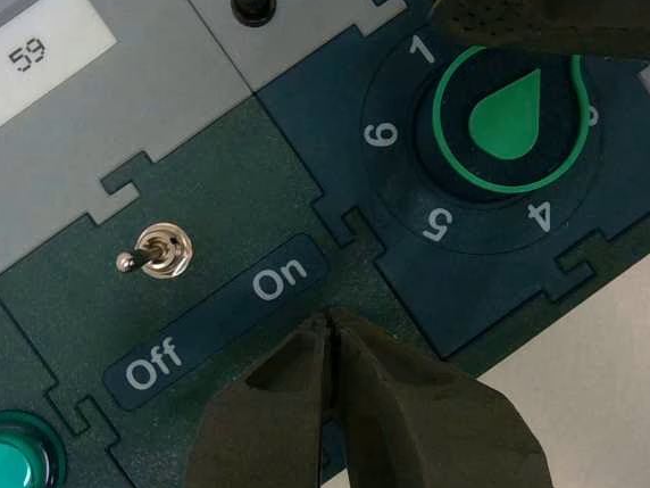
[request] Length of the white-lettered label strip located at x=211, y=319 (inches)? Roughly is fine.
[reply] Approximately 3 inches.
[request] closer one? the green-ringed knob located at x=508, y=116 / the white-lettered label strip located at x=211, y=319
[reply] The green-ringed knob.
